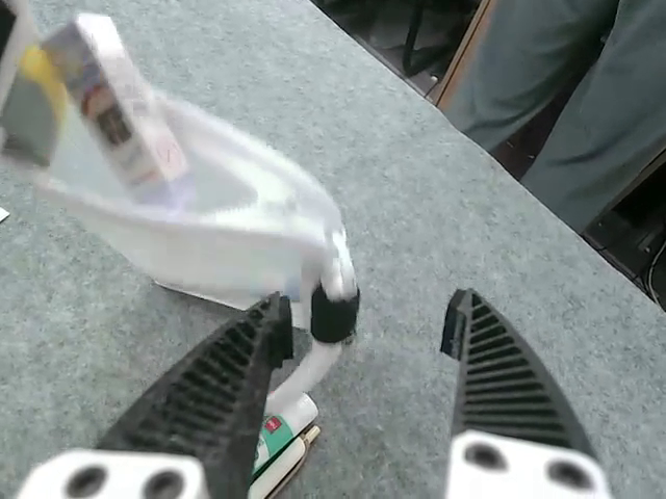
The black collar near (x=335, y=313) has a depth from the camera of 17.4cm.
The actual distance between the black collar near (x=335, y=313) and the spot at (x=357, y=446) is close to 16.5cm.
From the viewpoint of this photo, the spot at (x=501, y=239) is 42.6cm away.
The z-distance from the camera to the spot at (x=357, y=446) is 30.2cm.
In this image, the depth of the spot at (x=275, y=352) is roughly 12.2cm.
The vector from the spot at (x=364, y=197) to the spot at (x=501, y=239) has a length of 12.9cm.
